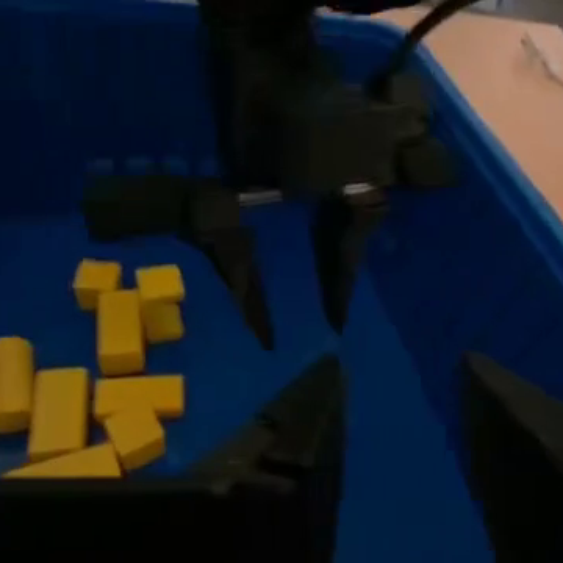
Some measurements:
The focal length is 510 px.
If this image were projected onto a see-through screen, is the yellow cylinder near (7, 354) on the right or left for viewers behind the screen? right
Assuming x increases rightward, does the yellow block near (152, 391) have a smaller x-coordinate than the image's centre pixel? yes
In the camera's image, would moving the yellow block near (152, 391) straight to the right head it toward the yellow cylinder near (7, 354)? no
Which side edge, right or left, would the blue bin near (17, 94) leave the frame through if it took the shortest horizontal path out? left
